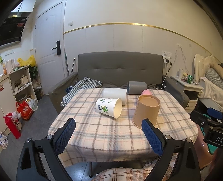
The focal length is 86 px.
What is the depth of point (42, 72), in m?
1.377
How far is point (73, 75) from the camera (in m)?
1.083
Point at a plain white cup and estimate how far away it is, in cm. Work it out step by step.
Position in the image: (114, 94)
Edges: (102, 94), (126, 97)
Span in the image = sqrt((126 - 102)^2 + (97 - 94)^2) = 24 px
Actual span ≈ 10.2 cm
Distance from the camera = focal length * actual span / span in the image = 86 * 10.2 / 24 = 36.5 cm
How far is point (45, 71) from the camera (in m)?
1.358
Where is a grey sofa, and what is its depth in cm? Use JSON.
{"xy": [119, 69], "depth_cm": 102.2}
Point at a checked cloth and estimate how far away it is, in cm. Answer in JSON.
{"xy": [83, 86], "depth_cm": 94.7}
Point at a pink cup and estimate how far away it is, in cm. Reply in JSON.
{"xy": [146, 92], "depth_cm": 34.8}
